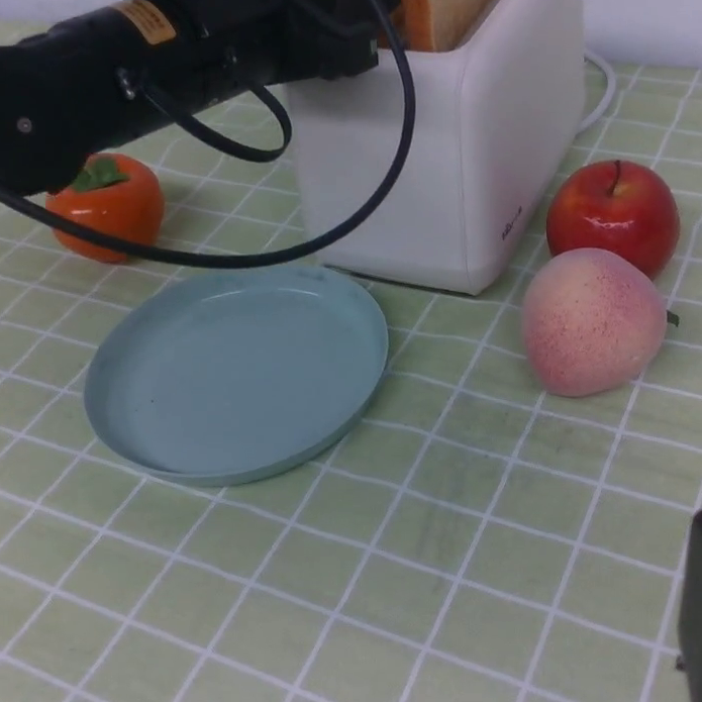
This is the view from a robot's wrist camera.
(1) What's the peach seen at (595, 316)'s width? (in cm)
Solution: Close to 7.8 cm.
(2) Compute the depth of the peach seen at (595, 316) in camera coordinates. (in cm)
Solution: Depth: 48.4 cm.
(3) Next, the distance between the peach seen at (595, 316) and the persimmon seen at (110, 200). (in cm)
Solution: Estimated: 36.1 cm.
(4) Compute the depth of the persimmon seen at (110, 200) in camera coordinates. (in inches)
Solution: Estimated at 25.7 in.
